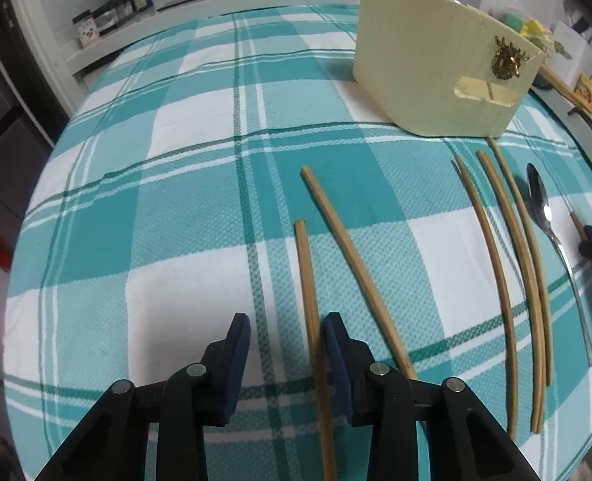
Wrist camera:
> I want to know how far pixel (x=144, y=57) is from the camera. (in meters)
0.319m.
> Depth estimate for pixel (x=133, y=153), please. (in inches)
7.2in.
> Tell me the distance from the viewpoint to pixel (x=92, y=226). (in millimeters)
151mm.
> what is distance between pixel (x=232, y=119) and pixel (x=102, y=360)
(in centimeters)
20.4cm.
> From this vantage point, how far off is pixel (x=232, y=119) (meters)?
0.196m.
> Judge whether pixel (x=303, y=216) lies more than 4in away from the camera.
Yes.
